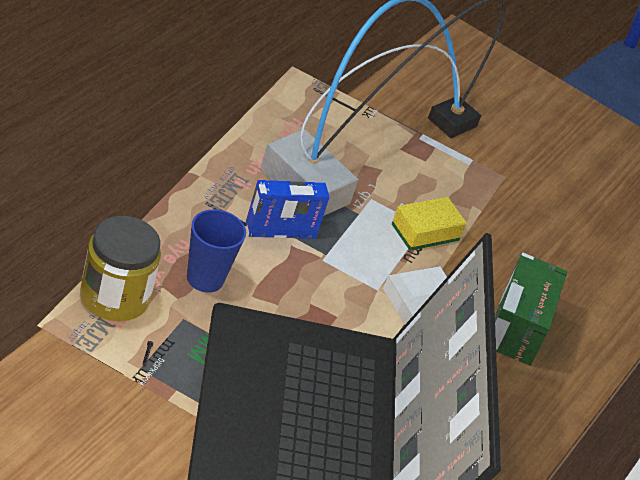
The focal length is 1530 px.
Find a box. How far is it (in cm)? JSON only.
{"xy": [527, 308], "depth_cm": 198.0}
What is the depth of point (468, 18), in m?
4.188
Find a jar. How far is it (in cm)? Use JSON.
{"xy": [120, 268], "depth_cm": 182.7}
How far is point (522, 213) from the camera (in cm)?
223.2
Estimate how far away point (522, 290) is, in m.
2.002
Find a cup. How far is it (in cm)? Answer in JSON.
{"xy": [213, 248], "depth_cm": 189.7}
